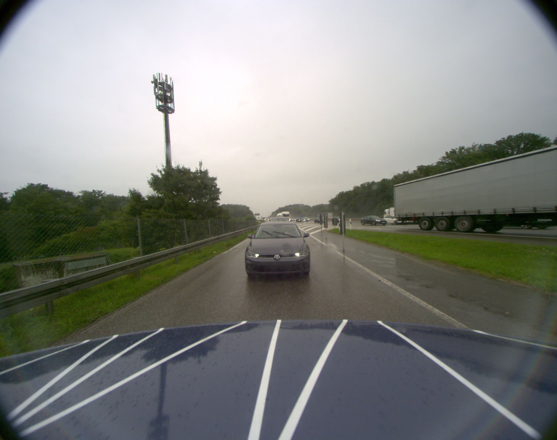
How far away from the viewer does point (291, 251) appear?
15.9 ft

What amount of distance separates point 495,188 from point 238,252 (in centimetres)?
1425

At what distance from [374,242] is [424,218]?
7.72 metres

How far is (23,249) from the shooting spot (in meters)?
48.2

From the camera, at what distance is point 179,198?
54.8 feet

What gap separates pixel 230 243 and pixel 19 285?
31.8 metres

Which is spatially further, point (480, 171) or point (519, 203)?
point (480, 171)

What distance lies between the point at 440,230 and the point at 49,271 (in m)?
44.4

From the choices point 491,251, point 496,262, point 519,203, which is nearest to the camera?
point 496,262

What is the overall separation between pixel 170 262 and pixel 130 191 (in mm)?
11722

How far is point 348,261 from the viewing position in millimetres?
7201

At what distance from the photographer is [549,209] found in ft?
28.6

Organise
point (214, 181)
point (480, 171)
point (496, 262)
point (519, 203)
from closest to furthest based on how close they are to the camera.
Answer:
point (496, 262)
point (519, 203)
point (480, 171)
point (214, 181)

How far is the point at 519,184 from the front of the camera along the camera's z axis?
31.7 feet

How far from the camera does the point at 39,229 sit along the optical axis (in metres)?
53.9

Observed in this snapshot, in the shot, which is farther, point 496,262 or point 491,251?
point 491,251

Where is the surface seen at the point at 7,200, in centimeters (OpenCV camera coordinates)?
(-10455, -845, 7508)

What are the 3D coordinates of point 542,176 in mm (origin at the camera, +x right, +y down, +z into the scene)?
(11962, -2064, 8909)

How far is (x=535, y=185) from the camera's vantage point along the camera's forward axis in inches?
359

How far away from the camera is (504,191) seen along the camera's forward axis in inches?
402

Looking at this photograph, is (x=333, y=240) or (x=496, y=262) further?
(x=333, y=240)

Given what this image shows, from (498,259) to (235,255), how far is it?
32.2 feet

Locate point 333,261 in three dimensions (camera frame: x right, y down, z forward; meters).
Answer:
(2.00, 1.48, 7.31)
